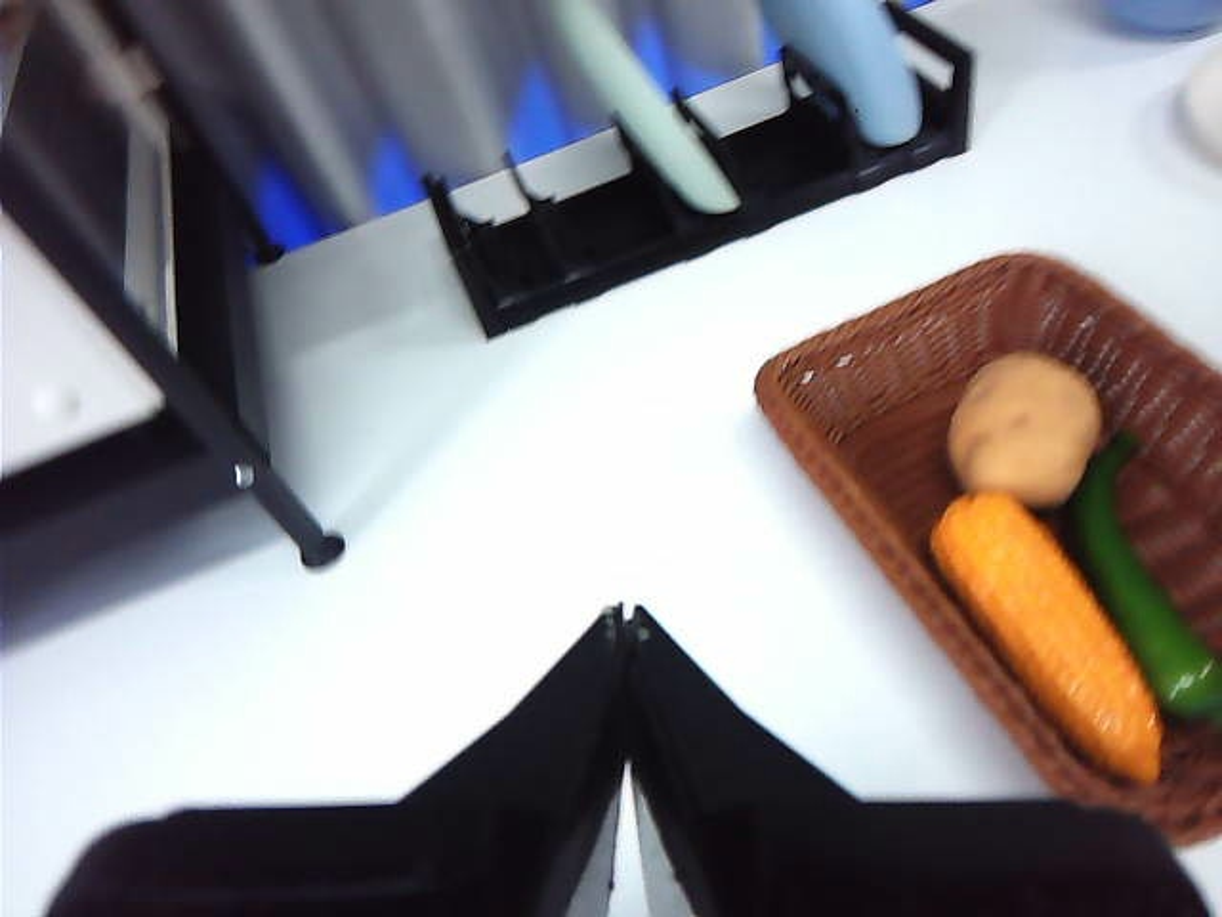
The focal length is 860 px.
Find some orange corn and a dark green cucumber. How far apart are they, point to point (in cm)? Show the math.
Orange corn: pixel (1045, 633), depth ~ 36.1 cm
Dark green cucumber: pixel (1140, 598), depth ~ 38.3 cm
Difference across the image ~ 5.3 cm
Depth difference = 38.3 - 36.1 = 2.2 cm
Straight-line distance = sqrt(difference across the image**2 + depth difference**2) = sqrt(5.3**2 + 2.2**2) = 5.7 cm
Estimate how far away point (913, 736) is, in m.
0.404
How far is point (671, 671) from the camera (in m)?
0.105
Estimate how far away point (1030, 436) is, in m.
0.411
